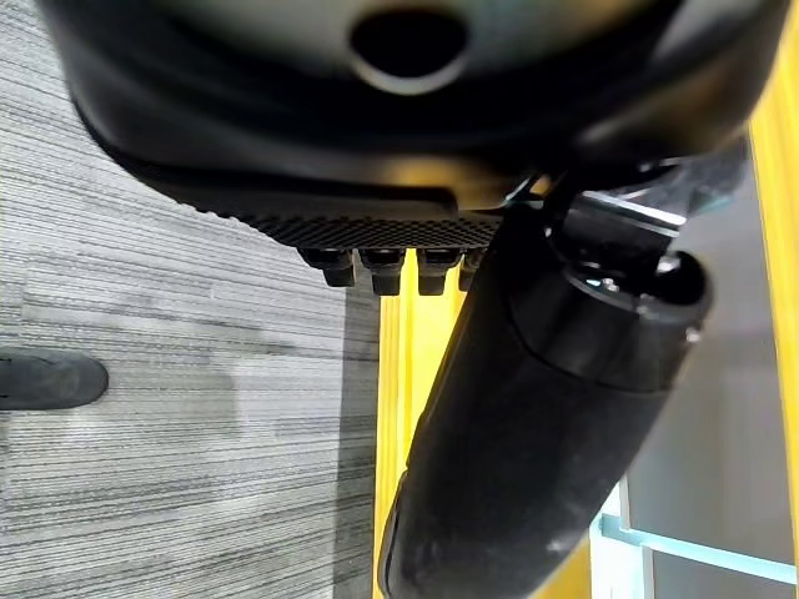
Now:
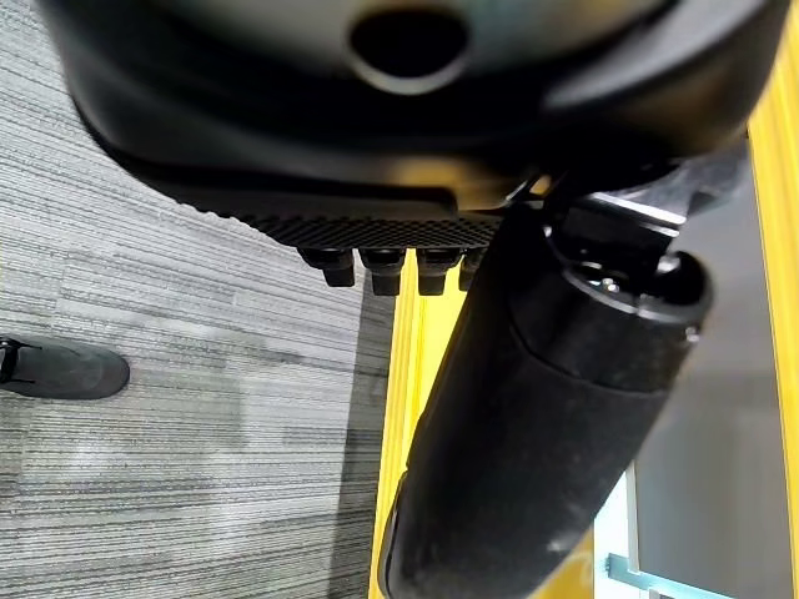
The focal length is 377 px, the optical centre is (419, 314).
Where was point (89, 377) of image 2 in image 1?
[65, 386]
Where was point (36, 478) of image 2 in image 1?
[23, 493]
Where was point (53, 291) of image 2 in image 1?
[16, 297]
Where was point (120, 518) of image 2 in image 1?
[115, 524]
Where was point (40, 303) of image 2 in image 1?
[4, 312]
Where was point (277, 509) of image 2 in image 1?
[276, 501]
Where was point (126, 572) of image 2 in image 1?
[128, 576]
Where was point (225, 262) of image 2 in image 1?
[198, 253]
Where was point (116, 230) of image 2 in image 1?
[78, 226]
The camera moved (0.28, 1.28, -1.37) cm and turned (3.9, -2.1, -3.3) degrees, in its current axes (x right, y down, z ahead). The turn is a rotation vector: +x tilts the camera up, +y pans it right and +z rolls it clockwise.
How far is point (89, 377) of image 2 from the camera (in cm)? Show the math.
Match in image 1: (65, 386)
Lens distortion: small
Without the rotation = (65, 386) rotated by (-3.9, 2.1, 3.3) degrees = (82, 390)
Parallax in y = 390 - 377 = 13 px
Pixels from centre = 390 - 314 = 76 px
Depth = (focal length × move down - pixels from centre × move ahead) / parallax = (377 × 1.28 - 76 × (-1.37)) / 13 = (482.56 - (-104.12)) / 13 = 586.68 / 13 = 45.1 cm
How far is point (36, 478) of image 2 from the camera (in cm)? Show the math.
Match in image 1: (23, 493)
Lens distortion: too large to triangulate
Depth ≈ 43.6 cm
